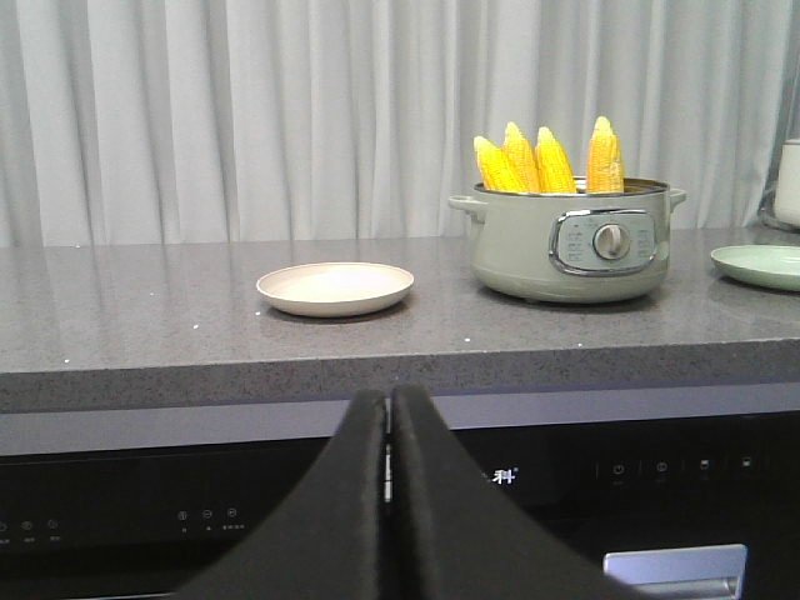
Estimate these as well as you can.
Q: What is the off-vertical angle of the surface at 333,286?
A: 85 degrees.
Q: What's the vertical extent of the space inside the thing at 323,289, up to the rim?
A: 2 cm.
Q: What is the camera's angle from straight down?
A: 73 degrees.
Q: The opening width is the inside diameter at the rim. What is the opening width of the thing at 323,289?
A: 18 cm.
